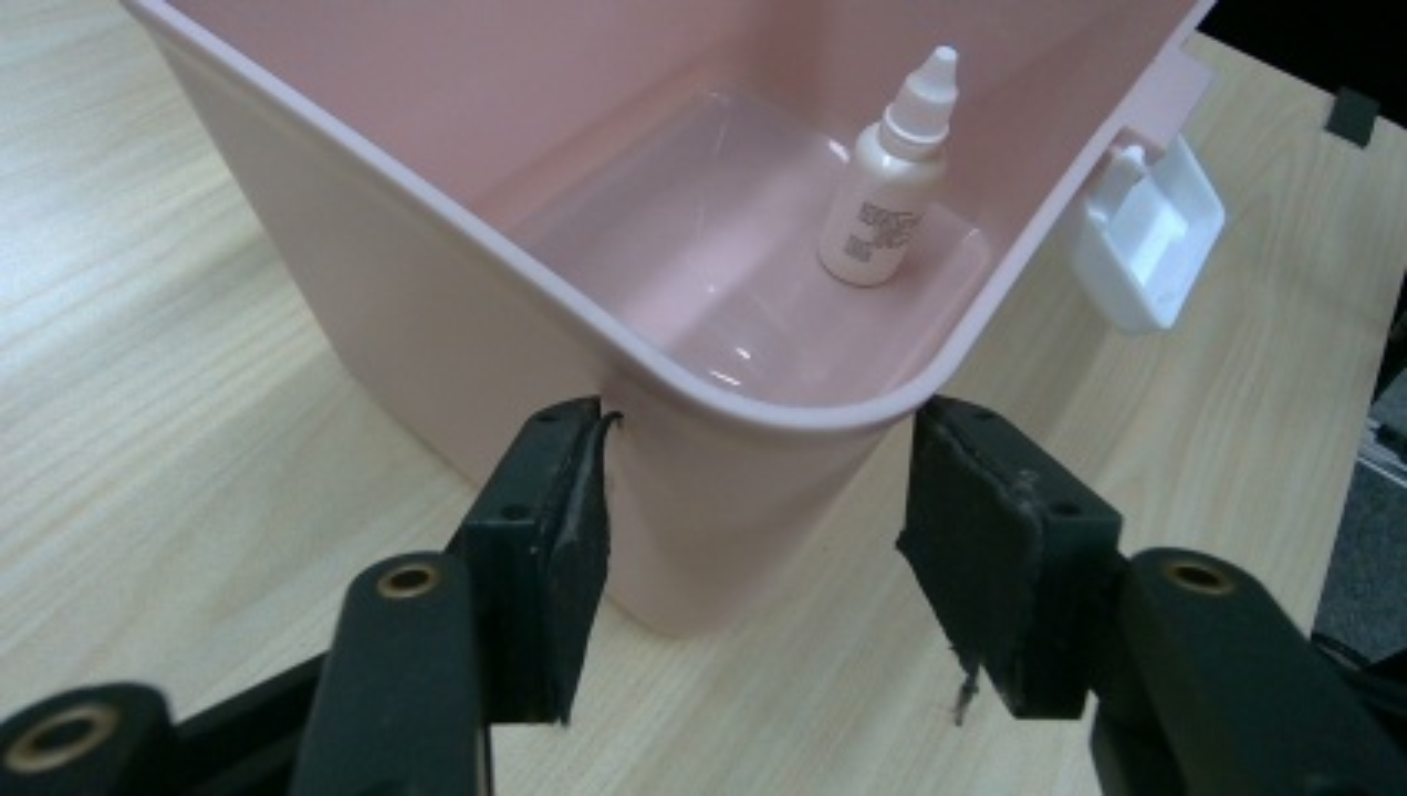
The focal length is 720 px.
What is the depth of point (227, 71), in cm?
9.7
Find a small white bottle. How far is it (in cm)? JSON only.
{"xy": [890, 177], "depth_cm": 22.4}
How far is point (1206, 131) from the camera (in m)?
0.35
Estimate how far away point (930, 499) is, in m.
0.09
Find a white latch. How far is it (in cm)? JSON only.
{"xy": [1149, 213], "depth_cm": 13.8}
